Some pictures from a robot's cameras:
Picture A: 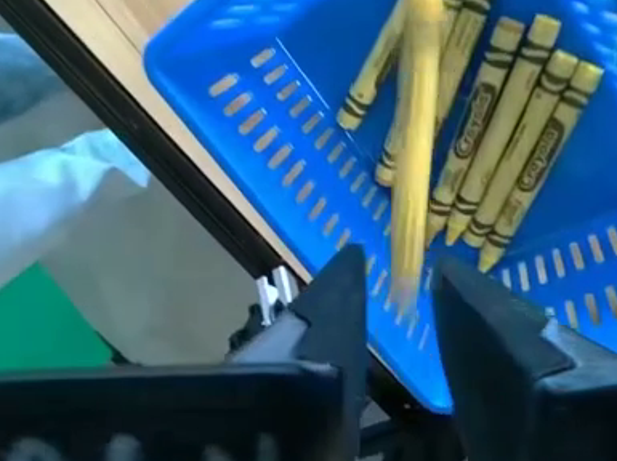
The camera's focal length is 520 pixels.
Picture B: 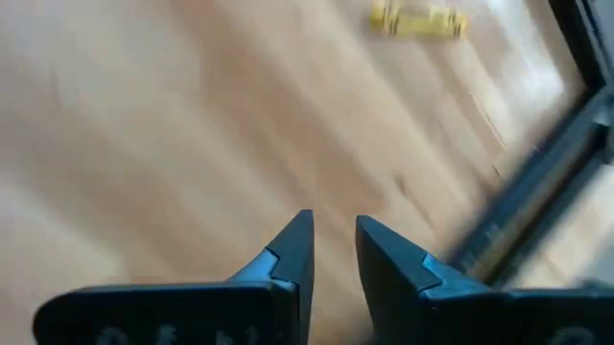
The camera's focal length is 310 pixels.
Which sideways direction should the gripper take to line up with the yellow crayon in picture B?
right
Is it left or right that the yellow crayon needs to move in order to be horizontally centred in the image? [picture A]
left
